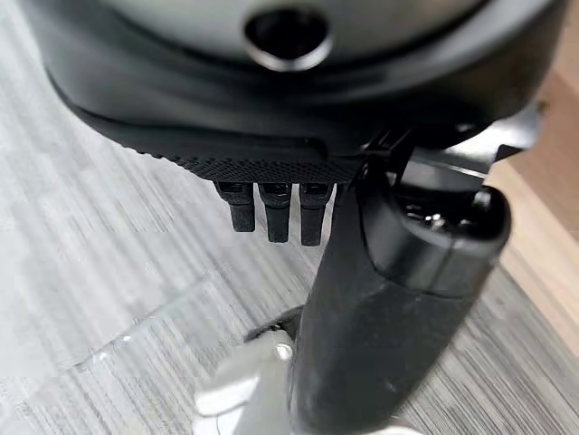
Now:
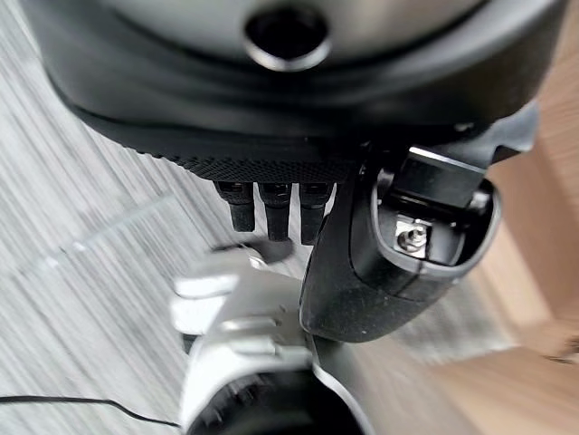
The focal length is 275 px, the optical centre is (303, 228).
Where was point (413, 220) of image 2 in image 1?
moved
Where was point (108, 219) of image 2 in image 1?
[152, 310]
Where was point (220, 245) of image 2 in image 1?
[256, 327]
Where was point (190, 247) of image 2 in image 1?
[228, 333]
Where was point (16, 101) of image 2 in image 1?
[73, 205]
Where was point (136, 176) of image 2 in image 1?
[176, 264]
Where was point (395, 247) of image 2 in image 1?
moved
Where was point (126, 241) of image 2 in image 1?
[168, 330]
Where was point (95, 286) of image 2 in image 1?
[141, 378]
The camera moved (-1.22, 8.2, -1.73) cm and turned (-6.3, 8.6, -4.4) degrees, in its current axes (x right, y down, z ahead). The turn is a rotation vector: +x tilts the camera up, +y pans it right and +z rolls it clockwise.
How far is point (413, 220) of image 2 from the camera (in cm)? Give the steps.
In image 1: it moved, so can't triangulate
Depth ≈ 5.8 cm
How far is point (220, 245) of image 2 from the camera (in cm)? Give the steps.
In image 1: (256, 327)
Lens distortion: small
Without the rotation = (256, 327) rotated by (6.3, -8.6, 4.4) degrees = (208, 292)
Parallax in y = 292 - 245 = 47 px
Pixels from centre = 292 - 228 = 64 px
Depth = (focal length × move down - pixels from centre × move ahead) / parallax = (275 × 8.2 - 64 × (-1.73)) / 47 = (2255 - (-110.72)) / 47 = 2365.72 / 47 = 50.3 cm
